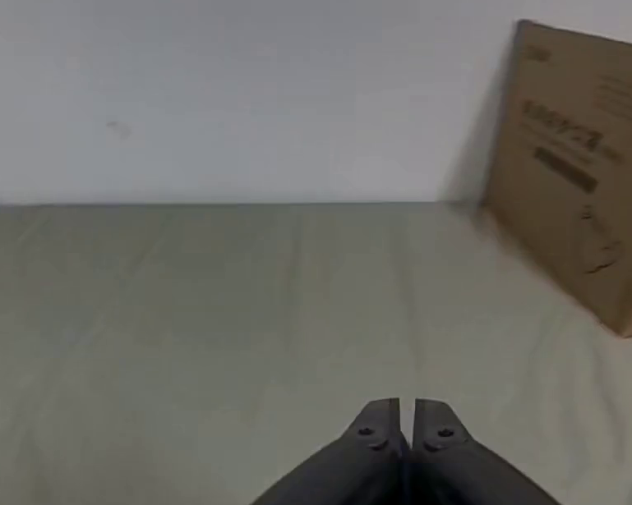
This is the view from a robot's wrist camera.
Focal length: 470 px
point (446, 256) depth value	93.4 centimetres
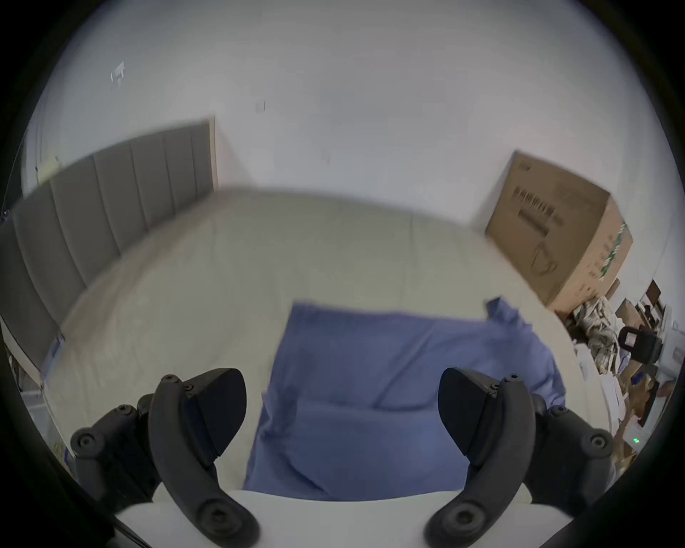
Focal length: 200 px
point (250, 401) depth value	22.6 centimetres
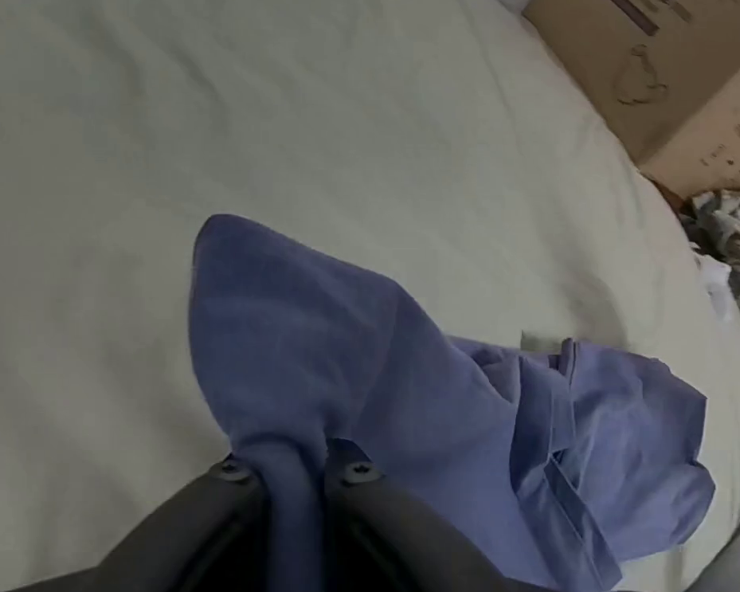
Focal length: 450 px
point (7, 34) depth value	21.2 centimetres
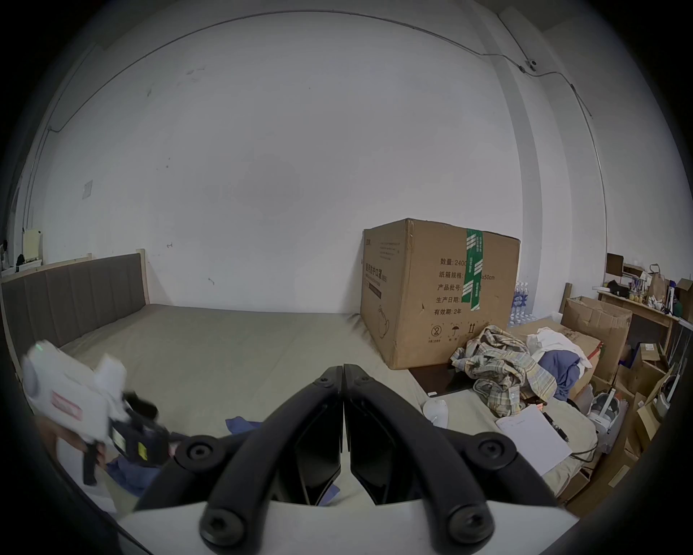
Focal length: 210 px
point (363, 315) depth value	112.7 centimetres
